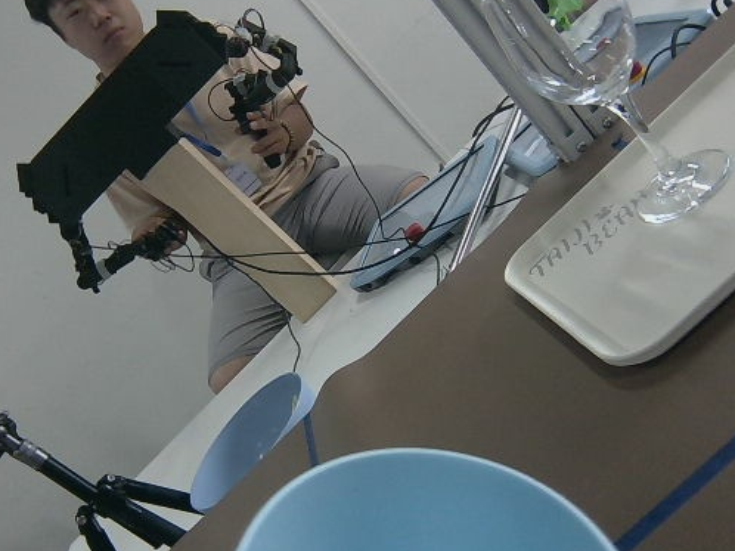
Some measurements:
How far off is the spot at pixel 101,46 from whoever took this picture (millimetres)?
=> 1564 mm
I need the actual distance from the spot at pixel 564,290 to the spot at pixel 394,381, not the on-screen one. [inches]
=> 7.1 in
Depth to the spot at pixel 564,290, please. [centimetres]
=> 51.1 cm
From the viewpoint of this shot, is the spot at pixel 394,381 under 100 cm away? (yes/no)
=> Yes
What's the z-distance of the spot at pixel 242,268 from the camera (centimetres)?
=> 126.1 cm
